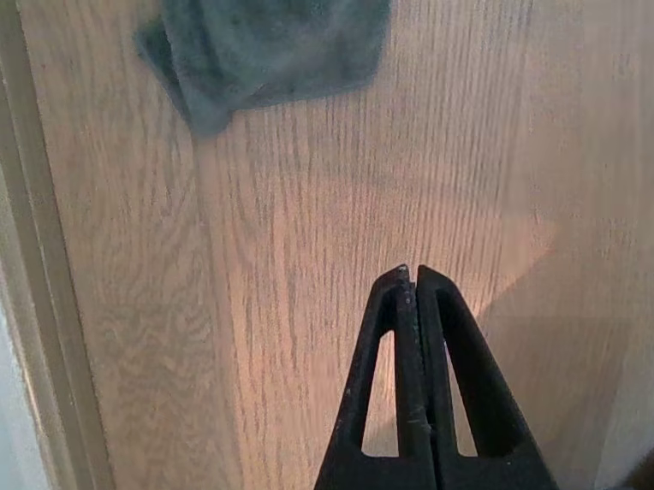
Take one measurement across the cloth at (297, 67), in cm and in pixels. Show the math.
Actual size: about 16.8 cm
Endpoints: (151, 67), (377, 67)
Size in pixels = 377 - 151 = 226 px
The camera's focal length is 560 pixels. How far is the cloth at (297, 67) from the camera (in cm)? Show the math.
Depth = focal length * actual size / size in pixels = 560 * 16.8 / 226 = 41.6 cm
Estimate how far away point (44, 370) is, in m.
0.453
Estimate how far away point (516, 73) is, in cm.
42.2
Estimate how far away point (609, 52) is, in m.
0.414
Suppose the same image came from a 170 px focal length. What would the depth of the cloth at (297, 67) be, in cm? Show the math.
Depth = focal length * actual size / size in pixels = 170 * 16.8 / 226 = 12.6 cm
